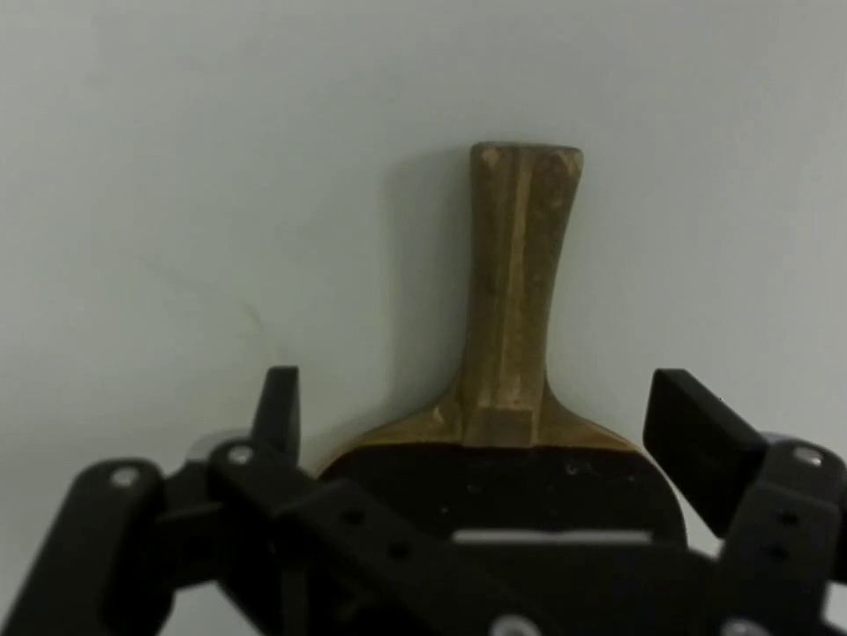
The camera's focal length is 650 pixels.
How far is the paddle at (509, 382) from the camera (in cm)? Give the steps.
Physical size ~ 12.1 cm
Edge pixels: (502, 528), (521, 144)
Size in pixels = sqrt((521 - 502)**2 + (528 - 144)**2) = 384 px
Distance = focal length * physical size / size in pixels = 650 * 12.1 / 384 = 20.5 cm
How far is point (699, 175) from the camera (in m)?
0.21
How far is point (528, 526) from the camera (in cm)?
20.9
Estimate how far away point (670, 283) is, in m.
0.22
